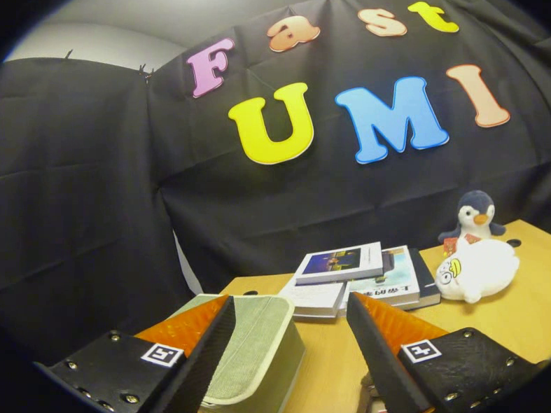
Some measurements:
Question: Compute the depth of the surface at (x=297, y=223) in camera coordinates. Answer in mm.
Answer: approximately 766 millimetres

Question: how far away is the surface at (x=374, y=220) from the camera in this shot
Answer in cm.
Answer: approximately 68.6 centimetres

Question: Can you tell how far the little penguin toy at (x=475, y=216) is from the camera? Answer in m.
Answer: approximately 0.355 metres

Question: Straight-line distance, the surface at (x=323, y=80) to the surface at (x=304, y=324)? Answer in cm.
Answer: approximately 81.8 centimetres

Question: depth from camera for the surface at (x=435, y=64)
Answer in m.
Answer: approximately 0.461 metres

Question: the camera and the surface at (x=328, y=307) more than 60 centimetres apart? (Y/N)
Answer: N

